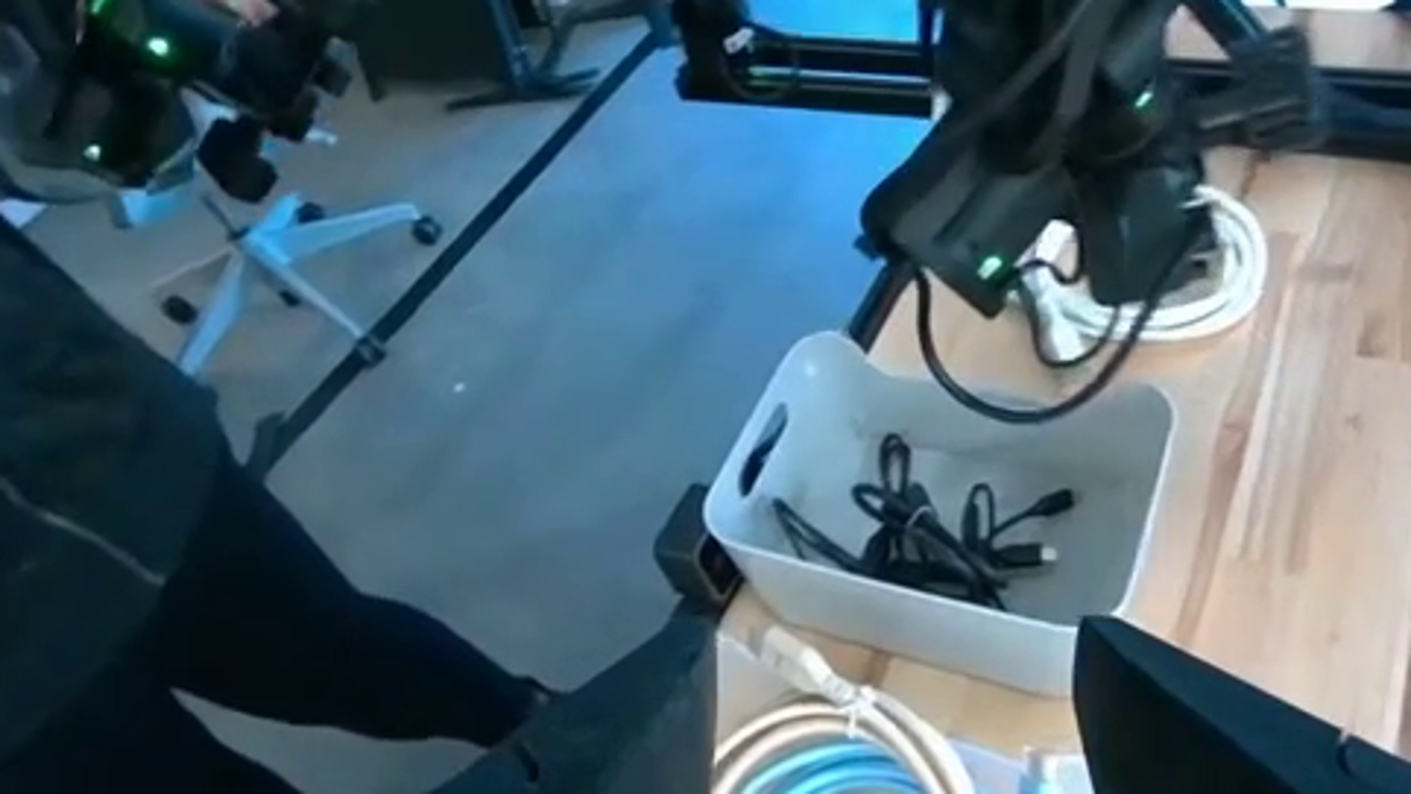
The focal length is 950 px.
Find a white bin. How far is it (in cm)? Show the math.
Location: (832, 405)
Endpoints: (736, 444), (1144, 553)
Span in pixels = sqrt((1144 - 736)^2 + (553 - 444)^2) = 422 px
Real span ≈ 21.2 cm
Distance from the camera = focal length * real span / span in pixels = 950 * 21.2 / 422 = 47.7 cm
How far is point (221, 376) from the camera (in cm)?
215.0
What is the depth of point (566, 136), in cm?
251.2
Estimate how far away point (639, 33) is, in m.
2.78
